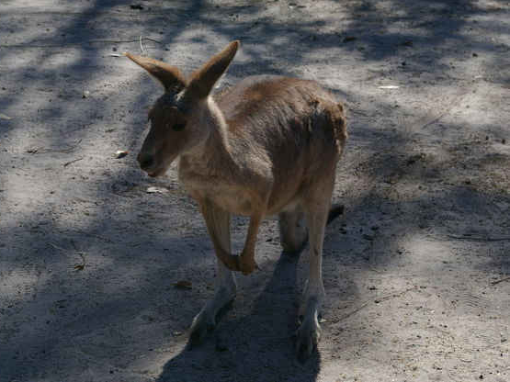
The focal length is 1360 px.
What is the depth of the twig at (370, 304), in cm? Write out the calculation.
Edge pixels: (327, 322), (416, 285)
True size ≈ 19.5 cm
Size in pixels = sqrt((416 - 327)^2 + (322 - 285)^2) = 96 px
Depth = focal length * true size / size in pixels = 1360 * 19.5 / 96 = 276.2 cm
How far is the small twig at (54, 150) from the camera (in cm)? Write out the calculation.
Edge pixels: (26, 152), (82, 141)
True size ≈ 14.6 cm
Size in pixels = sqrt((82 - 26)^2 + (152 - 141)^2) = 57 px
Depth = focal length * true size / size in pixels = 1360 * 14.6 / 57 = 348.4 cm
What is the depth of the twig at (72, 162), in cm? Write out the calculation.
Edge pixels: (62, 166), (82, 157)
True size ≈ 5.5 cm
Size in pixels = sqrt((82 - 62)^2 + (166 - 157)^2) = 22 px
Depth = focal length * true size / size in pixels = 1360 * 5.5 / 22 = 340.0 cm
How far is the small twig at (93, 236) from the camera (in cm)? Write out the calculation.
Edge pixels: (74, 230), (114, 242)
True size ≈ 9.4 cm
Size in pixels = sqrt((114 - 74)^2 + (242 - 230)^2) = 42 px
Depth = focal length * true size / size in pixels = 1360 * 9.4 / 42 = 304.4 cm
